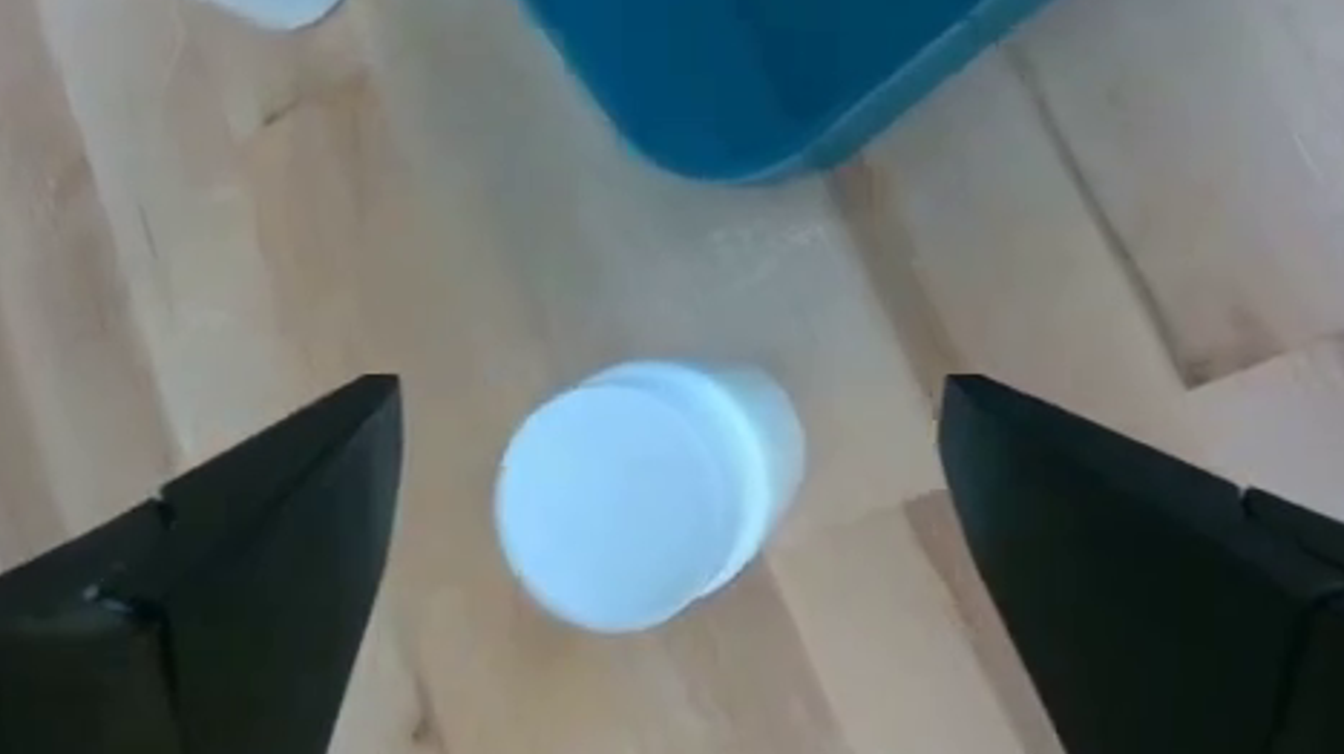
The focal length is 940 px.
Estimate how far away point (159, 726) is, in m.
0.057
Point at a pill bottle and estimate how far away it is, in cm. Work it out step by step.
Pixel: (640, 484)
Opposite edges: (587, 379), (714, 591)
Apparent span = √((714 − 587)² + (591 − 379)²) = 247 px
True span ≈ 3.5 cm
Depth = focal length × true span ÷ apparent span = 940 × 3.5 ÷ 247 = 13.3 cm
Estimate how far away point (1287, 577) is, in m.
0.063
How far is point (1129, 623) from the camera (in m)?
0.076
